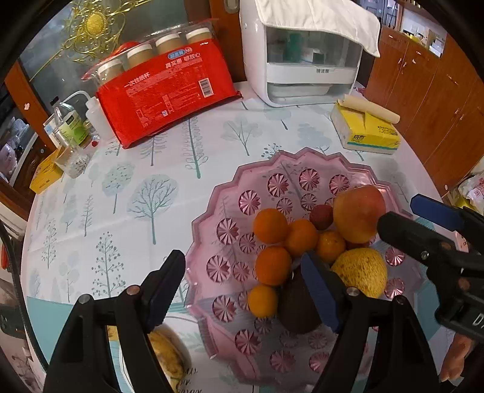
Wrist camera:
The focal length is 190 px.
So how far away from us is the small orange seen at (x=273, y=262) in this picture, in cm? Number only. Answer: 18.2
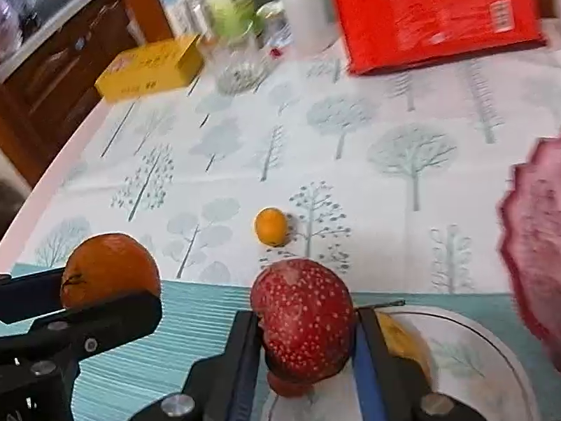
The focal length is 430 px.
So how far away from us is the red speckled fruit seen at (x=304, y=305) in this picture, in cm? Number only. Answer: 10.9
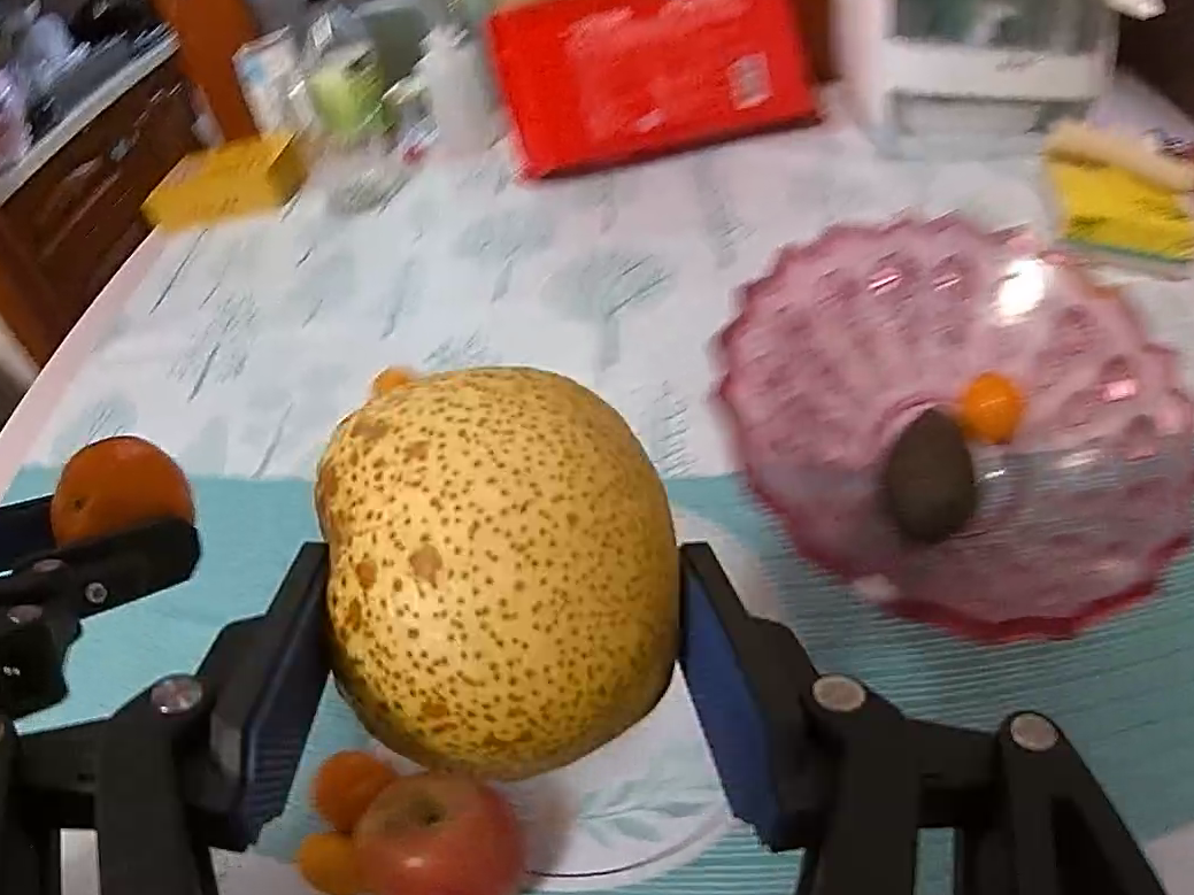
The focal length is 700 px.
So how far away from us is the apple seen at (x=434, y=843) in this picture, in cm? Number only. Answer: 21.6
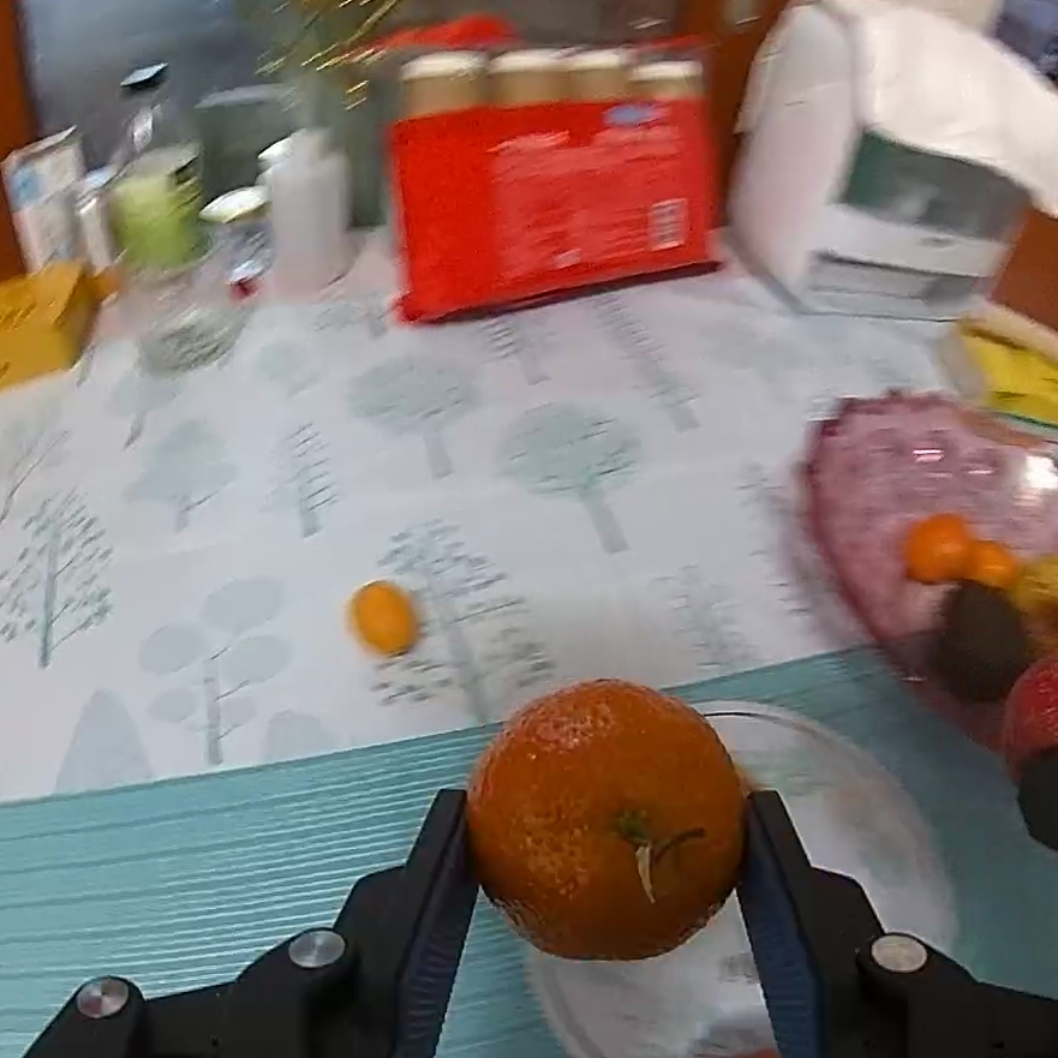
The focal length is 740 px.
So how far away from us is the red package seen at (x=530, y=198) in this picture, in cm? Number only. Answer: 46.6
